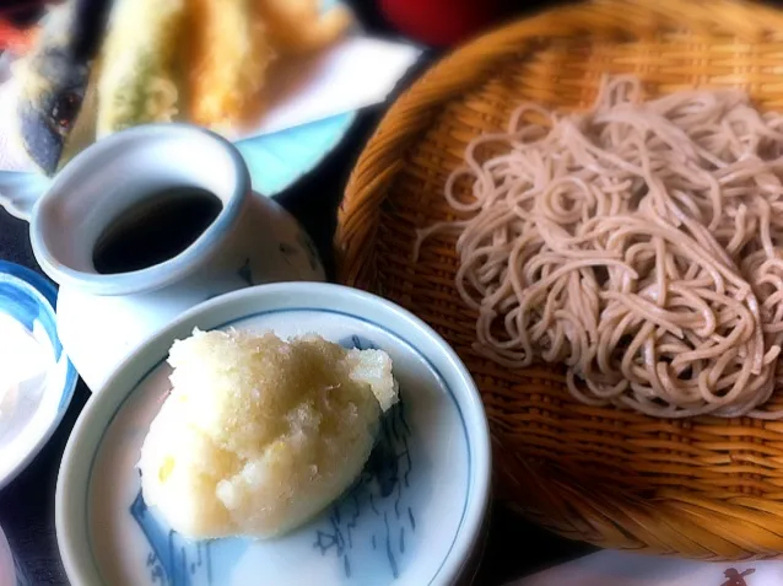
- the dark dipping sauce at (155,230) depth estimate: 39.5 centimeters.
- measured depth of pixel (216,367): 32.3 centimeters.
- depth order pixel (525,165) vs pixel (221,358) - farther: Pixel (525,165).
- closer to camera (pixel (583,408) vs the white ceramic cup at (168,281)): The white ceramic cup at (168,281).
